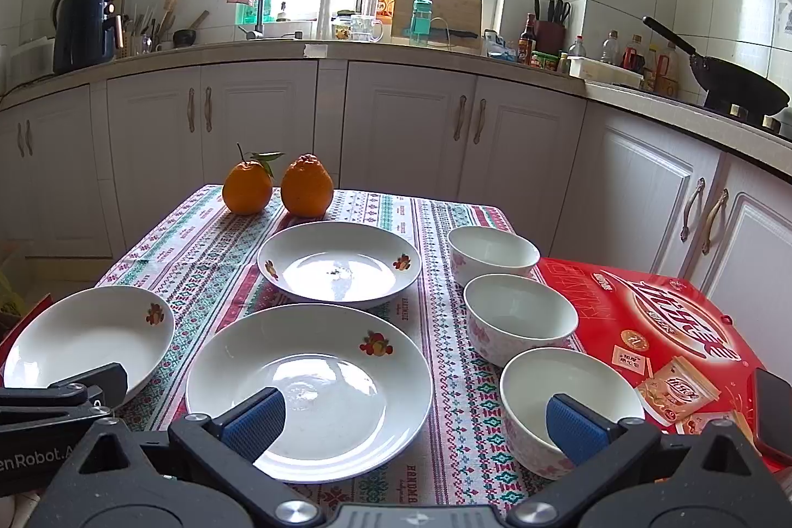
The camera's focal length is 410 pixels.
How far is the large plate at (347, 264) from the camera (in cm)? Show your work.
Physical size ≈ 18.0 cm
Edge pixels: (257, 254), (419, 272)
Apparent size = √((419 - 257)² + (272 - 254)²) = 163 px
Depth = focal length · physical size / apparent size = 410 · 18.0 / 163 = 45.3 cm
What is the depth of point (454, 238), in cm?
48.1
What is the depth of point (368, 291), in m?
0.44
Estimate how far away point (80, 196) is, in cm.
108.9
